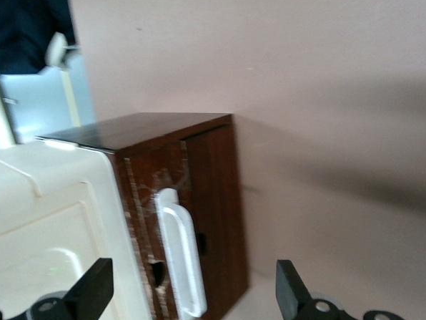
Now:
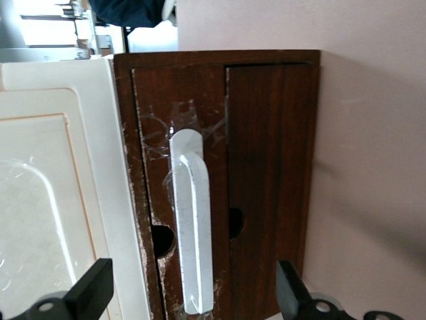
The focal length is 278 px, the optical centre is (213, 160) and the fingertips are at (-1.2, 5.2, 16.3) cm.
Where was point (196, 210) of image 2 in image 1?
[187, 243]
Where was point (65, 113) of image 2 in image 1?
[81, 200]
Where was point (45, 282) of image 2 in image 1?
out of view
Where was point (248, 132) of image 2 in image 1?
[201, 179]
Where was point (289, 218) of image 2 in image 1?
[234, 229]
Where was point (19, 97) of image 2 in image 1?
[50, 198]
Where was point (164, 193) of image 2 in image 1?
[156, 238]
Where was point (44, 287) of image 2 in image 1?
out of view
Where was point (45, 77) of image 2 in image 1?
[65, 179]
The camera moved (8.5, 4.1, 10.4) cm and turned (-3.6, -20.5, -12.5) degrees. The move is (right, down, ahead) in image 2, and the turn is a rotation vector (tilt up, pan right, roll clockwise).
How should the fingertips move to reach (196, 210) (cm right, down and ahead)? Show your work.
Match in image 1: (187, 243)
Lens distortion: small
Corrected for the turn = (187, 243) rotated by (3.6, 20.5, 12.5) degrees = (271, 229)
Shift in x = 271 - 196 = 75 px
Pixels from centre = 271 - 213 = 58 px
Depth = (focal length * move right - pixels from centre * move ahead) / shift = (278 * 8.5 - 58 * 10.4) / 75 = (2363 - 603.2) / 75 = 1759.8 / 75 = 23.5 cm
Right of the camera = (x - centre x) * depth / focal length = (196 - 213) * 23.5 / 278 = -1.4 cm
Down from the camera = (y - centre y) * depth / focal length = (210 - 160) * 23.5 / 278 = 4.2 cm
From the fingertips = (right, down, depth) - fingertips = (-1.4, 4.2, 23.5) - (-1.2, 5.2, 16.3) = (-0.2, -1.0, 7.2) cm
Would closing now pinch that exact spot? no
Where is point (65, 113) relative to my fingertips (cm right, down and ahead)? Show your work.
Match in image 1: (81, 200)
Lens distortion: small
Corrected for the turn = (81, 200) rotated by (3.6, 20.5, 12.5) degrees = (186, 163)
Shift in x = 186 - 65 = 121 px
Pixels from centre = 186 - 213 = -27 px
Depth = (focal length * move right - pixels from centre * move ahead) / shift = (278 * 8.5 - (-27) * 10.4) / 121 = (2363 - (-280.8)) / 121 = 2643.8 / 121 = 21.8 cm
Right of the camera = (x - centre x) * depth / focal length = (65 - 213) * 21.8 / 278 = -11.6 cm
Down from the camera = (y - centre y) * depth / focal length = (113 - 160) * 21.8 / 278 = -3.7 cm
From the fingertips = (right, down, depth) - fingertips = (-11.6, -3.7, 21.8) - (-1.2, 5.2, 16.3) = (-10.4, -8.9, 5.5) cm
Would closing now pinch that exact spot? no
